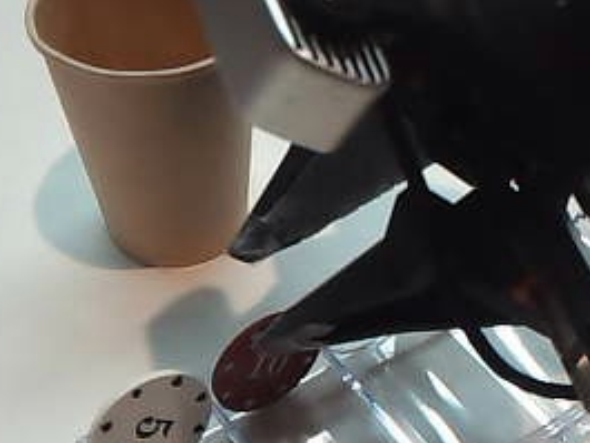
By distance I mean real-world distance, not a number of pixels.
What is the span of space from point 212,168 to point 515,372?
0.387ft

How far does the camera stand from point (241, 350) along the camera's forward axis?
296mm

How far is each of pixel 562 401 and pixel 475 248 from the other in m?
0.11

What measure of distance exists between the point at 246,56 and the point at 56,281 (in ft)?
0.63

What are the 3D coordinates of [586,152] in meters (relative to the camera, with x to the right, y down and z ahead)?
(0.067, -0.016, 0.227)

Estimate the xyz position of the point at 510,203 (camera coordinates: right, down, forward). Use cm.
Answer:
(5.0, -0.4, 23.0)

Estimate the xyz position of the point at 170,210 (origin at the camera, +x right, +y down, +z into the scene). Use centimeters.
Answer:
(-4.1, -0.4, 34.2)

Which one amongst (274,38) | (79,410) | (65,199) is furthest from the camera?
(65,199)

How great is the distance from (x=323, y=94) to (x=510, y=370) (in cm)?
15.4

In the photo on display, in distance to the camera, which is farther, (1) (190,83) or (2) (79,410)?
(2) (79,410)

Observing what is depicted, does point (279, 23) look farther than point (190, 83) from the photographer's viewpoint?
No

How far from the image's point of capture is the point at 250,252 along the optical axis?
299 mm

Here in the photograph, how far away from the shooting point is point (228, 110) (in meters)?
0.32

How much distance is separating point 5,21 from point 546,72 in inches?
12.72

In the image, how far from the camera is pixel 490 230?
229 mm

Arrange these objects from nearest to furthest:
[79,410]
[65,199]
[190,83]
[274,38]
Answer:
[274,38], [190,83], [79,410], [65,199]

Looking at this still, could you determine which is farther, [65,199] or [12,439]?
[65,199]

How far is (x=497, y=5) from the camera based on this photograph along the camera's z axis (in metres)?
0.23

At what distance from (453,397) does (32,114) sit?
0.712ft

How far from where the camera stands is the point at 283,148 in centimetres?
41.5

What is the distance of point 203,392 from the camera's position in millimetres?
296

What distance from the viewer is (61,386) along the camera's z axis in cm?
32.9

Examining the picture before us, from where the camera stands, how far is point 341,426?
0.31 metres
